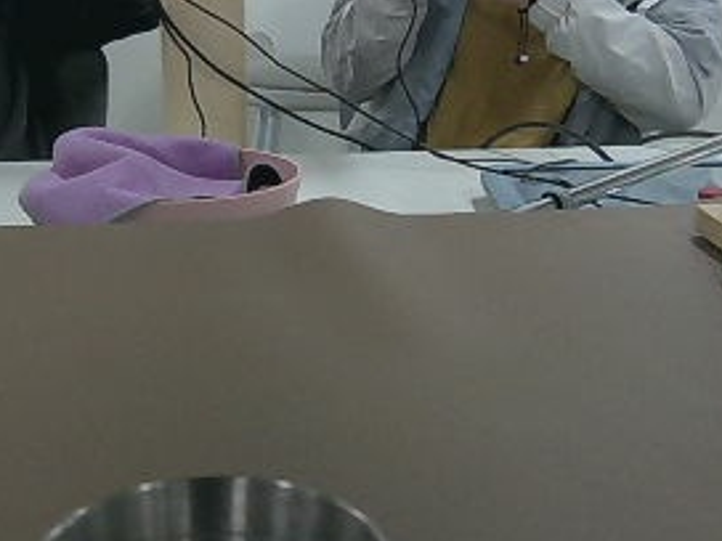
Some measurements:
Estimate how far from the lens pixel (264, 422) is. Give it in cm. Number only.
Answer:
48.6
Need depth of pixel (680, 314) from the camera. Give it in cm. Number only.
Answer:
61.4
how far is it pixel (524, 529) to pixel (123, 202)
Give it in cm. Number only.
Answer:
49.2
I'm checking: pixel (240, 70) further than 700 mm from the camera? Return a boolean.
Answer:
True
